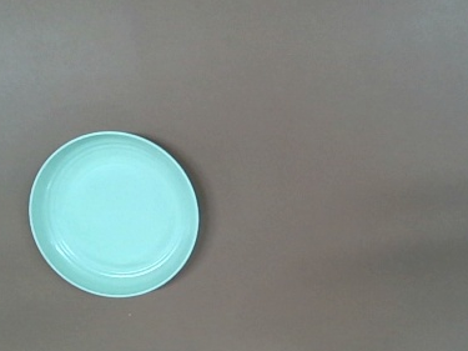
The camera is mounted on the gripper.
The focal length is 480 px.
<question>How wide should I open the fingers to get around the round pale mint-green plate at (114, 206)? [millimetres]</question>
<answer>about 197 mm</answer>
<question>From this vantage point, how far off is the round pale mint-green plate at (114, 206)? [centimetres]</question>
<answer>about 57.8 cm</answer>
